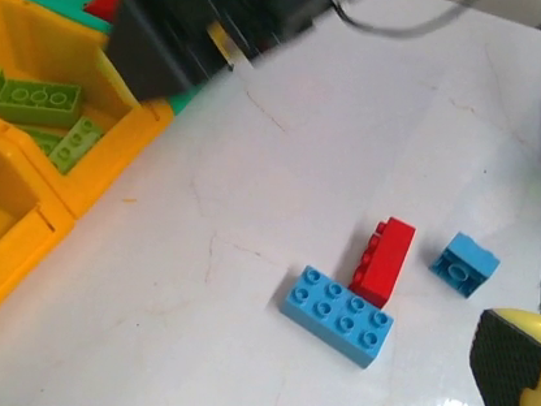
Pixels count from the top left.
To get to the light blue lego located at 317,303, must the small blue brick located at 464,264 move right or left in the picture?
left
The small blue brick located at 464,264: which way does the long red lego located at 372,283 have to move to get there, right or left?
right
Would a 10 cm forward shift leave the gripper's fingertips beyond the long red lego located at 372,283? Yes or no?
No.
